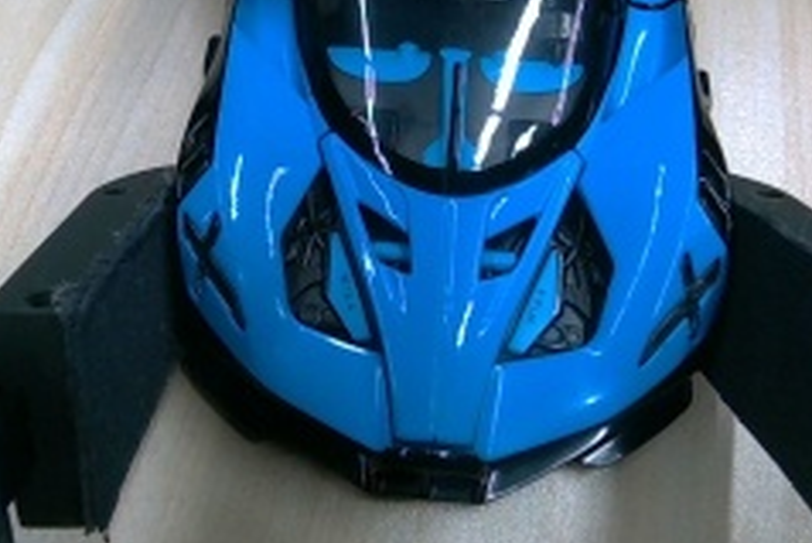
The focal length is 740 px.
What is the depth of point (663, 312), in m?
0.07
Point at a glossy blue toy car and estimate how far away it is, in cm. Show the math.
Pixel: (452, 172)
Opposite edges: (178, 193), (703, 101)
Apparent size = √((703 − 178)² + (193 − 101)²) = 533 px
True size ≈ 6.0 cm
Distance = focal length × true size ÷ apparent size = 740 × 6.0 ÷ 533 = 8.3 cm
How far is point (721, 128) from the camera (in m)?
0.12
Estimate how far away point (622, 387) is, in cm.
7.3
